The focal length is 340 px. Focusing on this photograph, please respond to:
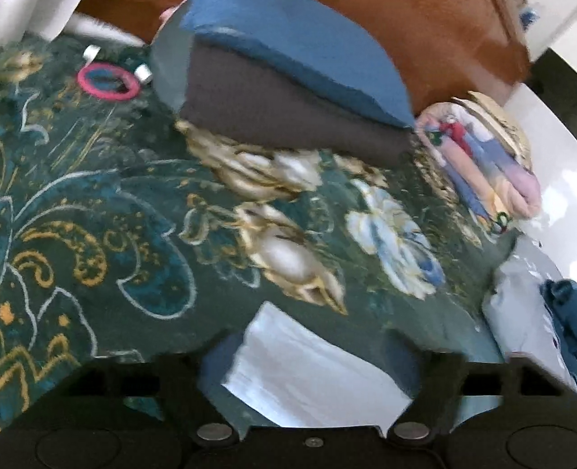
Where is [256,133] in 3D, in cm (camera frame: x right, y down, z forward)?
(-3.7, -11.3, 36.3)

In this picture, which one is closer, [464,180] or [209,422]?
[209,422]

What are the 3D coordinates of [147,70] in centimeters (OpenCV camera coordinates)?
(-15.8, -18.1, 31.7)

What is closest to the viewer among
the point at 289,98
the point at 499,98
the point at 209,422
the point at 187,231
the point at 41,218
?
the point at 209,422

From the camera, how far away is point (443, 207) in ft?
2.227

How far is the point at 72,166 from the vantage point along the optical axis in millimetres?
205

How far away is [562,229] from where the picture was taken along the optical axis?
1.262m

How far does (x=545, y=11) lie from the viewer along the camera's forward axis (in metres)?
0.923

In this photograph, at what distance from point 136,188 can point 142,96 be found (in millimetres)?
133

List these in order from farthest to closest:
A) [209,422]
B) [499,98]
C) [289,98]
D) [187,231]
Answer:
[499,98] > [289,98] > [187,231] > [209,422]

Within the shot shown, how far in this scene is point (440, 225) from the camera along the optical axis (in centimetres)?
60.4

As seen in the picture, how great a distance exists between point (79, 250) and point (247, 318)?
4.84 inches

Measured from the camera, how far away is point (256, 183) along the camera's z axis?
335mm

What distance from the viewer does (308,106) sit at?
0.378 metres

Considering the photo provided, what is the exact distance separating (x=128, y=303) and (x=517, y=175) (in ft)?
3.035

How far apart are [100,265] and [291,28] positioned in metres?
0.293

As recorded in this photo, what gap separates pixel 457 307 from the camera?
431mm

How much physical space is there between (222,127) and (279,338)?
8.92 inches

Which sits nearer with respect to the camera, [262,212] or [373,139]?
[262,212]

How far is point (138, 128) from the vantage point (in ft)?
0.899

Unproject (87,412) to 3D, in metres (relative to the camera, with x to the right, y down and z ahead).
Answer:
(-0.046, 0.038, 0.057)

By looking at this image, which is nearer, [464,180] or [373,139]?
[373,139]

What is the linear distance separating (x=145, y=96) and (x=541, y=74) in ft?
6.112
